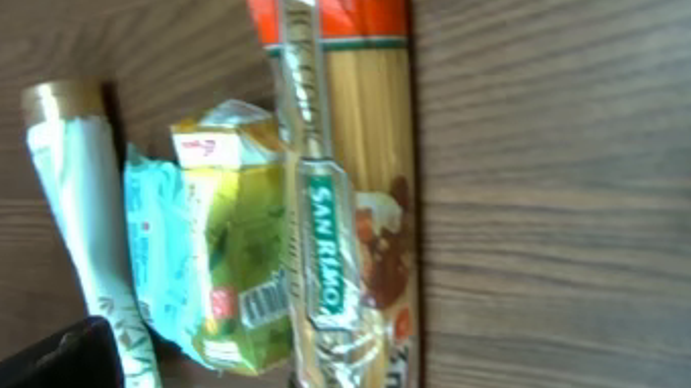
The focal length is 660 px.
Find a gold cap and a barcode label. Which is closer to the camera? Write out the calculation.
Gold cap: at (64, 98), depth ≈ 41.4 cm
Barcode label: at (267, 297), depth ≈ 34.4 cm
Comparison: 34.4 < 41.4
Closer to the camera: barcode label
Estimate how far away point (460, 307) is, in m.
0.323
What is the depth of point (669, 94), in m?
0.268
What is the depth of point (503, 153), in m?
0.307
